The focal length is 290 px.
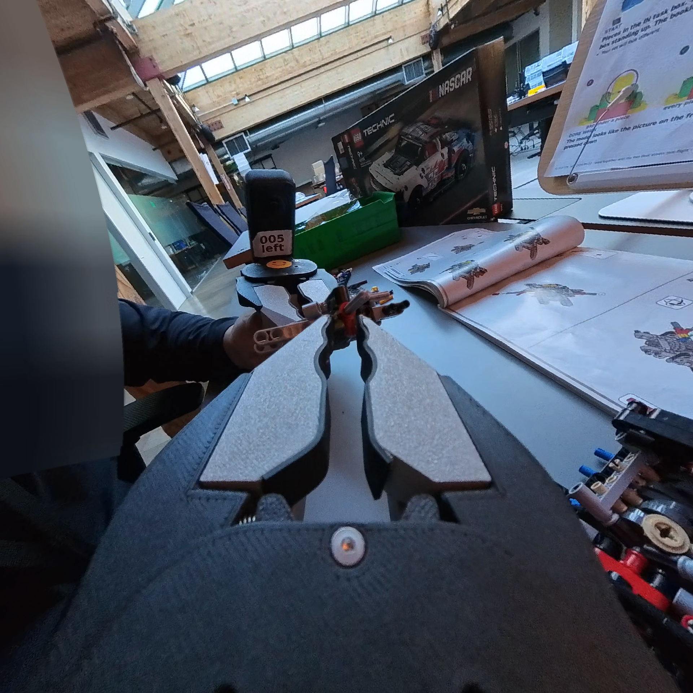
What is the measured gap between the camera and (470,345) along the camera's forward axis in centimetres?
29.1

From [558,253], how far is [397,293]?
0.208 m

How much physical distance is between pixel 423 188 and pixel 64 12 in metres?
5.066

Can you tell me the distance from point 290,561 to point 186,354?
386 mm

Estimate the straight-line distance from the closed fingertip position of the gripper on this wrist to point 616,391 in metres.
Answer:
0.188

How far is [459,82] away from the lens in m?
0.483

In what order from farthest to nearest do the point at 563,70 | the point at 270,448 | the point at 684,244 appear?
the point at 563,70
the point at 684,244
the point at 270,448

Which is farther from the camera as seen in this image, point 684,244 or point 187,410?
point 187,410

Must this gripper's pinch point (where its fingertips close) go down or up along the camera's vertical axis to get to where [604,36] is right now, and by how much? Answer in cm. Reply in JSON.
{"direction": "up", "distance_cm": 35.3}

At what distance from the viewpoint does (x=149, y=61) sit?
3.895m

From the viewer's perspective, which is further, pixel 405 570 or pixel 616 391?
pixel 616 391

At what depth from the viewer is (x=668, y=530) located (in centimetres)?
11.1

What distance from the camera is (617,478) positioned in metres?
0.129

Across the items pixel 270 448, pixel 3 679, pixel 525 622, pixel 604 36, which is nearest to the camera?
pixel 525 622

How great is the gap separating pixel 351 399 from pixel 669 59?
0.470 metres

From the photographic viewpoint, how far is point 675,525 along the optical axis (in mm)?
111

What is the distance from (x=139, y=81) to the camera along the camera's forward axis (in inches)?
147.59

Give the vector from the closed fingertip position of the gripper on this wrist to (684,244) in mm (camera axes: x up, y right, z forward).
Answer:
(92, 351, 148)

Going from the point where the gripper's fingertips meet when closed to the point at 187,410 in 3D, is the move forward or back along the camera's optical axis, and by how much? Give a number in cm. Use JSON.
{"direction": "forward", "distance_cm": 28.1}

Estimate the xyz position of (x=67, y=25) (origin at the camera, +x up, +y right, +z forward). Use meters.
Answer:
(3.521, -3.062, 3.188)

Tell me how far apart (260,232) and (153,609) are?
0.287 meters

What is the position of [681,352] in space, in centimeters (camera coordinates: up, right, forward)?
(-0.4, 22.9, 19.9)

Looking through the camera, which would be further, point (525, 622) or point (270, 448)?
point (270, 448)

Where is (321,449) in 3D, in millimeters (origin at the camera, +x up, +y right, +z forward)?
(-27, -6, 75)

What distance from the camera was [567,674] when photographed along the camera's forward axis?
0.038 m

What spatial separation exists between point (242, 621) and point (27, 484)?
0.307m

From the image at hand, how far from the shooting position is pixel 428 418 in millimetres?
79
